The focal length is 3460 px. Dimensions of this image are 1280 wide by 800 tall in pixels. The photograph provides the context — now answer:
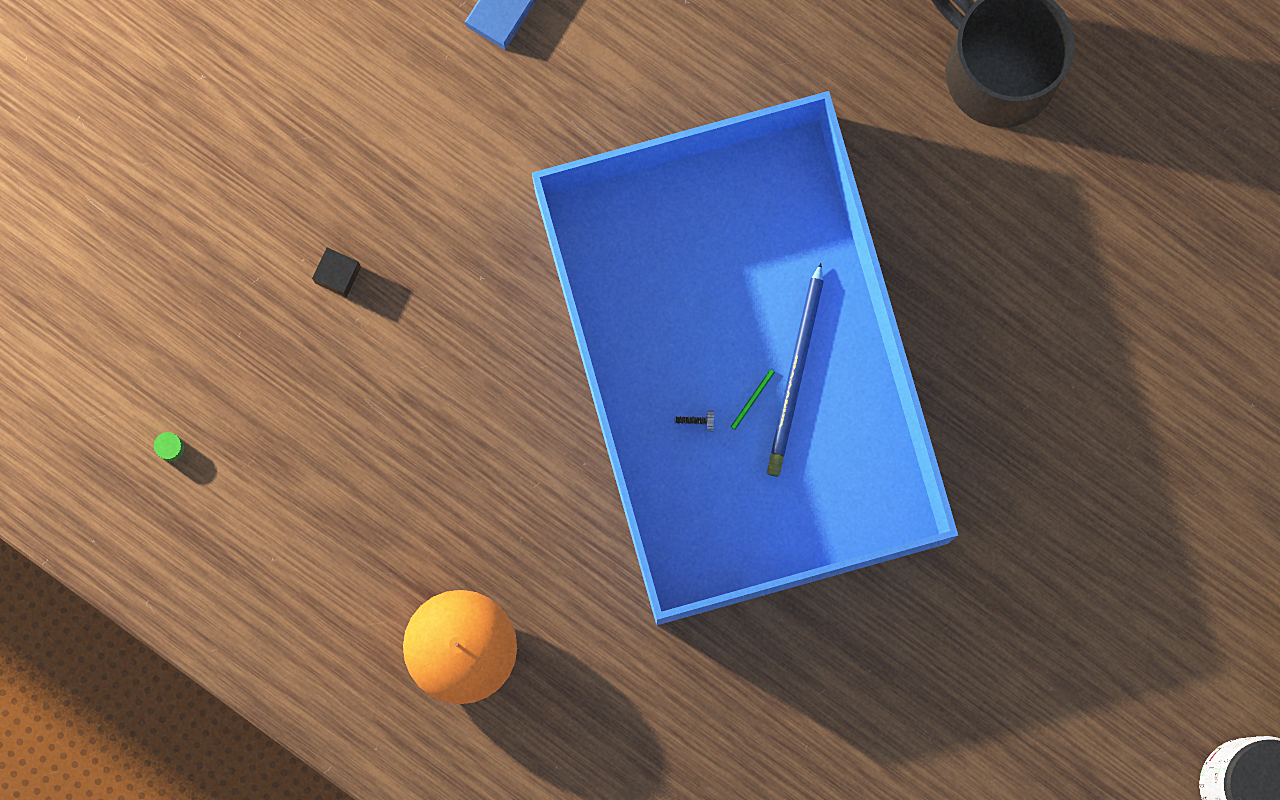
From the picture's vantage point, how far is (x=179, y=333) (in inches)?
90.53

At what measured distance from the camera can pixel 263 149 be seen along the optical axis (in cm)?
231.4

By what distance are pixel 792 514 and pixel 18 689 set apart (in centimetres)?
88.3

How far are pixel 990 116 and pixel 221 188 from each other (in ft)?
1.688

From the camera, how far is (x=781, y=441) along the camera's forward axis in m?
2.279

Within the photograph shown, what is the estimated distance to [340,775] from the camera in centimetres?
226.6

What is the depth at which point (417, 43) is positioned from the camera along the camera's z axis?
2.322 m

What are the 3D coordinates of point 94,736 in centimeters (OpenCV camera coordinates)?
(-45.5, 28.1, 288.3)

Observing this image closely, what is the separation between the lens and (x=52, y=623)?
113.94 inches

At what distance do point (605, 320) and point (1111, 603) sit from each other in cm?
38.3

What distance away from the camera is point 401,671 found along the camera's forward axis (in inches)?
89.51

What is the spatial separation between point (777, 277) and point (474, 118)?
0.230 meters

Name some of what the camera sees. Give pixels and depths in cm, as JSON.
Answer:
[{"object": "cube", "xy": [336, 272], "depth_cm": 228.1}, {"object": "cap", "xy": [169, 446], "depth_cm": 227.4}]

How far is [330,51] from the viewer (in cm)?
232.1

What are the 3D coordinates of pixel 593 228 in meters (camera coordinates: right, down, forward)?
(-0.031, -0.114, 2.304)
